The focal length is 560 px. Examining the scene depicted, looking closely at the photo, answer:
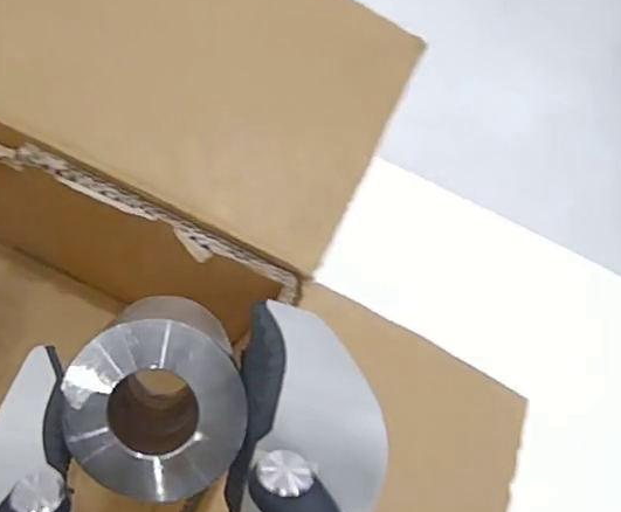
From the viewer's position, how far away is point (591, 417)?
470mm

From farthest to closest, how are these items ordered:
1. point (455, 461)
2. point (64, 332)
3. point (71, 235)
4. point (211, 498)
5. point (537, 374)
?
point (537, 374)
point (64, 332)
point (71, 235)
point (455, 461)
point (211, 498)

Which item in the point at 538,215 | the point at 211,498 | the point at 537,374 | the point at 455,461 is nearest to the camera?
the point at 211,498

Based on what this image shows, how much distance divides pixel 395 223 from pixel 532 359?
0.498 feet

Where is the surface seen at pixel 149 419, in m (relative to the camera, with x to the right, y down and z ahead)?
(-0.032, 0.032, 0.105)

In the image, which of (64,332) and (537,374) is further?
(537,374)

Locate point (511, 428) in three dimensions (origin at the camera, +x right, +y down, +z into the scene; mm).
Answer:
(91, 79, 269)

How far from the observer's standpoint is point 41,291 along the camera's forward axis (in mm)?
363

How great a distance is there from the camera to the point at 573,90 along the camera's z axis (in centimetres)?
156.3

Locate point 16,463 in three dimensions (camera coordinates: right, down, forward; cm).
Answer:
(-5.1, 3.5, 8.5)

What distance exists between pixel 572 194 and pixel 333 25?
4.245 feet

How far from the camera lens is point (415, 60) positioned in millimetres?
283

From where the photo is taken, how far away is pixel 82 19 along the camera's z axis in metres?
0.252

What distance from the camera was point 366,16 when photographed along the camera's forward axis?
0.915 feet

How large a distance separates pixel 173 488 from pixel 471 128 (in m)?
1.415

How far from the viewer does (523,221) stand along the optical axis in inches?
53.31

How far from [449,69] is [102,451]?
1493mm

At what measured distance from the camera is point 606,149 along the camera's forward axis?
152.4cm

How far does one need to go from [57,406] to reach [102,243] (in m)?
0.219

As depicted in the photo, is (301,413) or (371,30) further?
(371,30)

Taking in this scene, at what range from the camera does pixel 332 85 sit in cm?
27.1

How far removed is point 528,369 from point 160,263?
31.6cm

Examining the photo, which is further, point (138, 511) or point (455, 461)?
point (138, 511)
